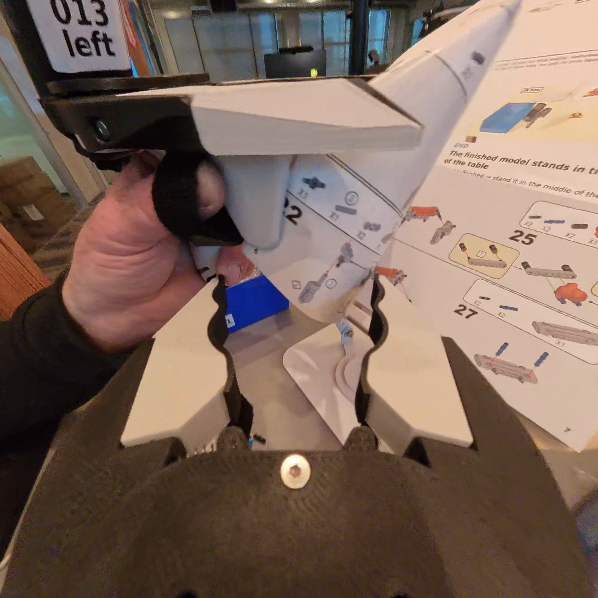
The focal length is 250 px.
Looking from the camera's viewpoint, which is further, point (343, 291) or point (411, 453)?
point (343, 291)

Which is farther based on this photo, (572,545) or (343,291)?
(343,291)

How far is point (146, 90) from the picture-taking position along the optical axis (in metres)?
0.102

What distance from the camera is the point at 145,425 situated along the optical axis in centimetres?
6.1

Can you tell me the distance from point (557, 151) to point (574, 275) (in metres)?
0.086

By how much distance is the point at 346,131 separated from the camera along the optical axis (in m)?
0.069

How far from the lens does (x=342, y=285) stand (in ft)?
0.399

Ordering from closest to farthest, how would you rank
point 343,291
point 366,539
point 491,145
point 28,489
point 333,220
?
point 366,539
point 333,220
point 343,291
point 491,145
point 28,489

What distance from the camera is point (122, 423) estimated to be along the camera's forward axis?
0.061m

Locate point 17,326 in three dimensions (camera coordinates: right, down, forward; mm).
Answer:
(-204, 20, 182)

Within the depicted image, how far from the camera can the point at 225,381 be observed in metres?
0.072

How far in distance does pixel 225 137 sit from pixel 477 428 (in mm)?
105

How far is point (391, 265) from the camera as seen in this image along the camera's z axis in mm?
213

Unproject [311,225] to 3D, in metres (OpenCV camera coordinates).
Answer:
(0.005, -0.031, 0.104)

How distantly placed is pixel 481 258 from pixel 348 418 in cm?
23.7

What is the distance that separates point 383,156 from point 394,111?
21 millimetres

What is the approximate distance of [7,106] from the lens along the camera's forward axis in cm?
285.4
